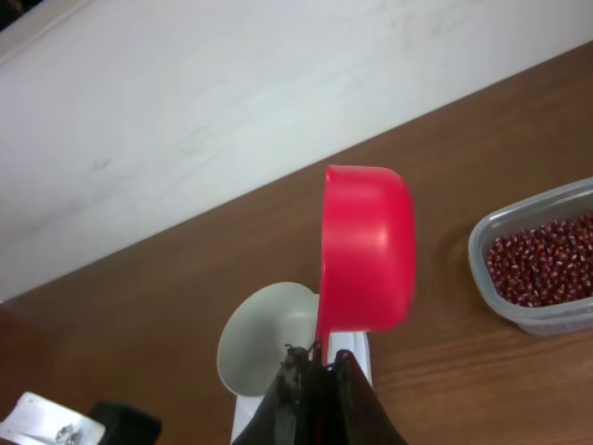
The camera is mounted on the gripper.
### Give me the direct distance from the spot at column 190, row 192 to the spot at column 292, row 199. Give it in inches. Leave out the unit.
8.2

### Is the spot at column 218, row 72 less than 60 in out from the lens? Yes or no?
yes

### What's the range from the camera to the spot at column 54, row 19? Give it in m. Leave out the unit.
0.566

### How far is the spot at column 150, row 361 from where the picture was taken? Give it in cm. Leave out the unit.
59.4

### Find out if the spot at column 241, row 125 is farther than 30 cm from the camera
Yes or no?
yes

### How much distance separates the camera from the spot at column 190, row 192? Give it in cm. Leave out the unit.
76.1

